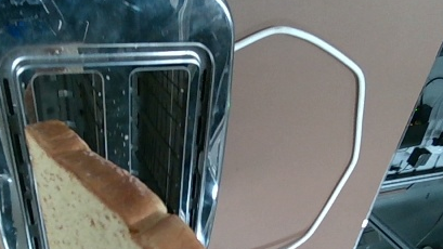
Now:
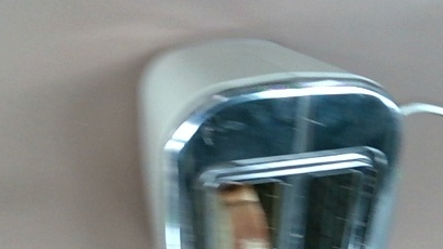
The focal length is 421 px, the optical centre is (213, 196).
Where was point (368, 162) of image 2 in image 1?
[197, 60]
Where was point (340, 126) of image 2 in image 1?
[164, 15]
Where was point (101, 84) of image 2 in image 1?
out of view
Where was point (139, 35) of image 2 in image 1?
out of view
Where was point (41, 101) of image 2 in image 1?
out of view
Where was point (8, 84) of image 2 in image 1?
out of view
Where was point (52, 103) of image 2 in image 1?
out of view
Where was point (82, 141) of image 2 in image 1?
out of view
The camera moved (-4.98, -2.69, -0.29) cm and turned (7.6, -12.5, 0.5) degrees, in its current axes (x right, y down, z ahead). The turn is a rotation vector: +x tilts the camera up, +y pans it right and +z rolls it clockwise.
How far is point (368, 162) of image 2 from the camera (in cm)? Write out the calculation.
Match in image 1: (197, 60)
Lens distortion: small
With the camera's turn undone = (197, 60) rotated by (-7.6, 12.5, -0.5) degrees = (288, 118)
Disparity in x = 288 − 368 = -80 px
Pixels from centre = 288 − 213 = 75 px
Depth = (focal length × move right − pixels from centre × move ahead) ÷ disparity = (421 × (-4.98) − 75 × (-0.29)) ÷ (-80) = (-2096.58 − (-21.75)) ÷ (-80) = -2074.83 ÷ (-80) = 25.9 cm
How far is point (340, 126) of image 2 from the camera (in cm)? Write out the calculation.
Match in image 1: (164, 15)
Lens distortion: small
With the camera's turn undone = (164, 15) rotated by (-7.6, 12.5, -0.5) degrees = (255, 78)
Disparity in x = 255 − 340 = -85 px
Pixels from centre = 255 − 213 = 42 px
Depth = (focal length × move right − pixels from centre × move ahead) ÷ disparity = (421 × (-4.98) − 42 × (-0.29)) ÷ (-85) = (-2096.58 − (-12.18)) ÷ (-85) = -2084.4 ÷ (-85) = 24.5 cm
